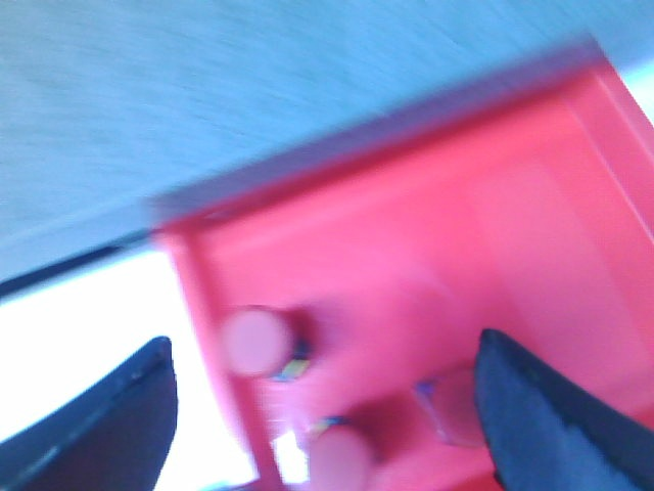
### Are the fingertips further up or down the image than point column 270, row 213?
down

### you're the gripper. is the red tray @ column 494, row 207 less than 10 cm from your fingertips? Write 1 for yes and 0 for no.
0

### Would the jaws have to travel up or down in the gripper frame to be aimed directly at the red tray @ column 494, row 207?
down

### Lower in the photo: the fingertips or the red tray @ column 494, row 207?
the fingertips

